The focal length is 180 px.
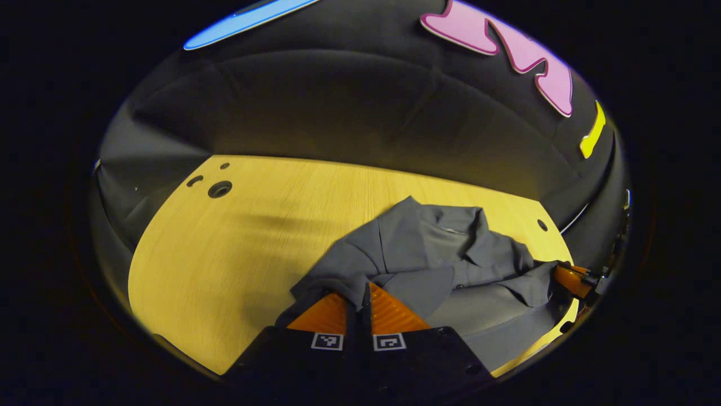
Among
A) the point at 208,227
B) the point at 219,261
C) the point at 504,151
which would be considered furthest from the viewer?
the point at 504,151

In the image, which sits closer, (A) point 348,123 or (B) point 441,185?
(A) point 348,123

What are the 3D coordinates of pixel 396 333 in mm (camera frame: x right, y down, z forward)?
(18, 70, 67)

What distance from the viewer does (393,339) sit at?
61mm

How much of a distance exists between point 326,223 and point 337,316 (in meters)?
0.19

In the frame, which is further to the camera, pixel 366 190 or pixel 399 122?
pixel 366 190

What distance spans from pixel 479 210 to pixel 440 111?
22.5cm

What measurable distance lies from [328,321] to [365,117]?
30.1 cm

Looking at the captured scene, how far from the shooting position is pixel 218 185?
28.8 centimetres

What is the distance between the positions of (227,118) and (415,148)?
38.6 centimetres

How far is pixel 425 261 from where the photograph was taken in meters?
0.23

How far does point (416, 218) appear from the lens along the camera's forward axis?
0.893 ft

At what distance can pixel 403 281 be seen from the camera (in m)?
0.19

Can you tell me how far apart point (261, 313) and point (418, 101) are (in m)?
0.39

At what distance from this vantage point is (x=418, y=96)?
0.21m

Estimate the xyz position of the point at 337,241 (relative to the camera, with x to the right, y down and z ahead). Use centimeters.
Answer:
(-2.9, 5.1, 23.8)

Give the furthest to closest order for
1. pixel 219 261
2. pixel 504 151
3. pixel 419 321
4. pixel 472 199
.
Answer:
pixel 472 199 > pixel 504 151 > pixel 219 261 > pixel 419 321

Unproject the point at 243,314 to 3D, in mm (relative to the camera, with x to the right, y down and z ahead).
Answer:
(-139, 144, 145)

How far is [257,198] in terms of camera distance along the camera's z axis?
0.28 metres

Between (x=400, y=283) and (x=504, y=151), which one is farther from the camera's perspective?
(x=504, y=151)

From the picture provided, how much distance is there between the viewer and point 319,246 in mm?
236

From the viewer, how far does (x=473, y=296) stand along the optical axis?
0.19m
